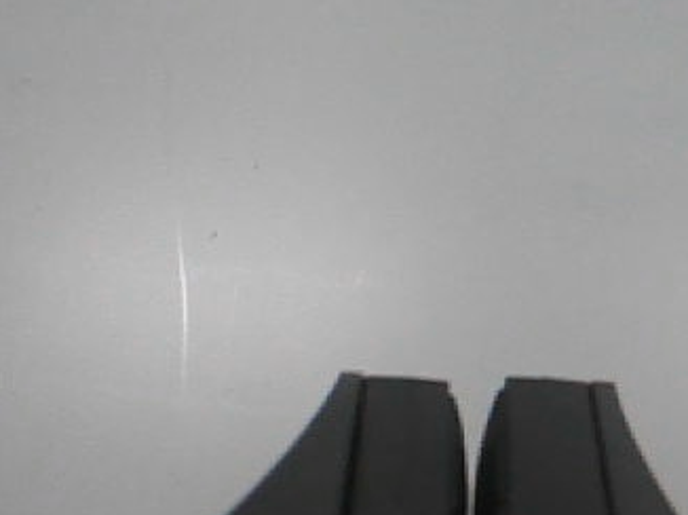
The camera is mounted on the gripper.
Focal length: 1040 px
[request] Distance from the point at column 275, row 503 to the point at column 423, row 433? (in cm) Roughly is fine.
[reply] ~2cm
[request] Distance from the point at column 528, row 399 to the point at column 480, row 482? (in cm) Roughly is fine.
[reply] ~1cm
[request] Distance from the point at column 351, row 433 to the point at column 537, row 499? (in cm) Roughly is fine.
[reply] ~2cm
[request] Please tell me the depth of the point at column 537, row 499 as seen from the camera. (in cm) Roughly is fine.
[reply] ~9cm
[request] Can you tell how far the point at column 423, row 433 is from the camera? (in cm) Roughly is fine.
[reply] ~10cm
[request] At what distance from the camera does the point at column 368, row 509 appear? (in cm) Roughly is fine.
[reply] ~9cm
